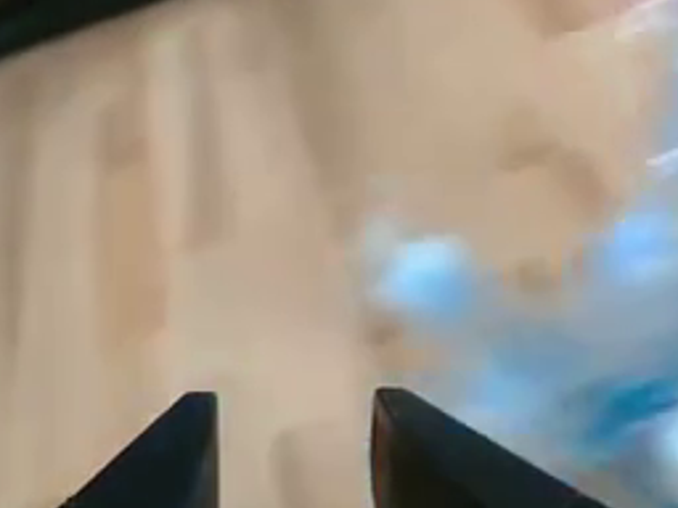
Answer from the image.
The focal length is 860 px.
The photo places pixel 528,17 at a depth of 53.9 centimetres.
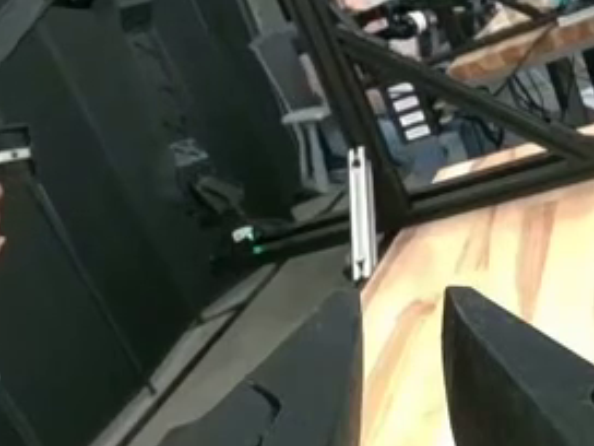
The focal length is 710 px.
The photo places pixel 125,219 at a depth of 309.0 centimetres.
